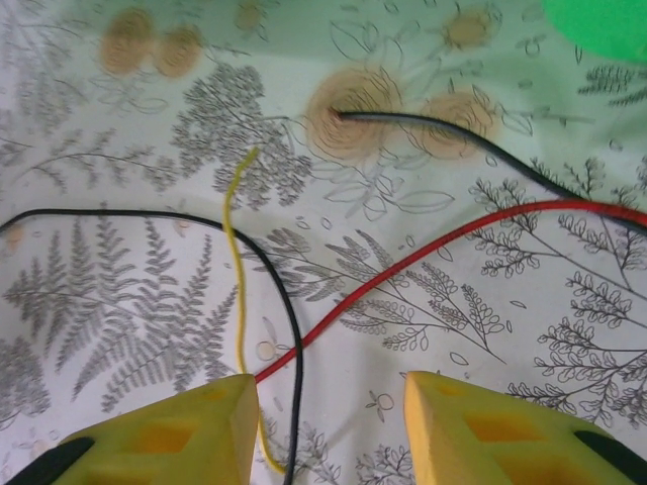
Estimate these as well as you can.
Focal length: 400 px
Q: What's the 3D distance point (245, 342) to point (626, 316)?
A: 0.136 m
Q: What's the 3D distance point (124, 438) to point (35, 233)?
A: 0.212 m
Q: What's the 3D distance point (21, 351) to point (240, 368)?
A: 0.142 m
